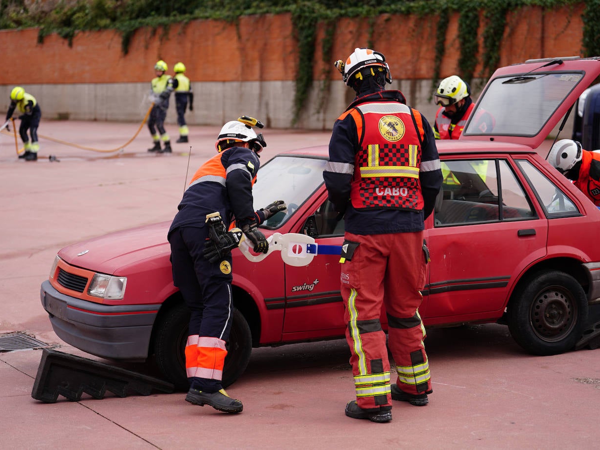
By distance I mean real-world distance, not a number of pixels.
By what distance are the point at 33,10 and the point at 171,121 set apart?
13505mm

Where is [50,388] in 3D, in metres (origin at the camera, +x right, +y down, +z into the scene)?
(-1.55, 1.01, 5.14)

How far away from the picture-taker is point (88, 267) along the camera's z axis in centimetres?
537

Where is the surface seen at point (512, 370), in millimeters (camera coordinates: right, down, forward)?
(1513, 1035, 5864)

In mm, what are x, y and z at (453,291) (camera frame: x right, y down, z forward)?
(1086, 468, 5836)

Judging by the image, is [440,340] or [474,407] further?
[440,340]

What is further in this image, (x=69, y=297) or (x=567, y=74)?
(x=567, y=74)

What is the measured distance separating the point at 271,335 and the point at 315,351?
1.17 m

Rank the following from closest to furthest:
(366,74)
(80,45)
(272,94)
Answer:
(366,74) → (272,94) → (80,45)

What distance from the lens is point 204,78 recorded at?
2848cm

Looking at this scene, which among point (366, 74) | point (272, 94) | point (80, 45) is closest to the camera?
point (366, 74)

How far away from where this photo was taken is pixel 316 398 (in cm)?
526

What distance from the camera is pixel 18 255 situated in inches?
390

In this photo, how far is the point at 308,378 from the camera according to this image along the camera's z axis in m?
5.78

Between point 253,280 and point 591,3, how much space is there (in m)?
16.1

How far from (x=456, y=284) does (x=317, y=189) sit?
121 centimetres

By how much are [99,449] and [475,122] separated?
199 inches

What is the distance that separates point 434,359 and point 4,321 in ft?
12.6

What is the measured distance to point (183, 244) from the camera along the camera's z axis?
5105 mm

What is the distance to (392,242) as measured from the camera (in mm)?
4766

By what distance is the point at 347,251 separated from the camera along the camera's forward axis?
477cm

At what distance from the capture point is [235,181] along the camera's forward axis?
511cm

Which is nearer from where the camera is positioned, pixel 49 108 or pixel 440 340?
pixel 440 340
